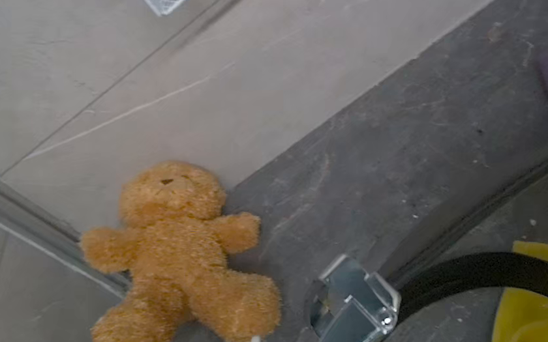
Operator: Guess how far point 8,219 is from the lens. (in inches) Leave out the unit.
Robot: 24
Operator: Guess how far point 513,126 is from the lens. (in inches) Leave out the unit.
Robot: 19
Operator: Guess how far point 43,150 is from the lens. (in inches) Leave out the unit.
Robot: 23
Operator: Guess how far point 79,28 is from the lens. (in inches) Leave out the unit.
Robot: 20
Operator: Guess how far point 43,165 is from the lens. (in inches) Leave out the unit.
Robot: 24
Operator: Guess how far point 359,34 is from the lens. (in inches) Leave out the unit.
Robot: 24
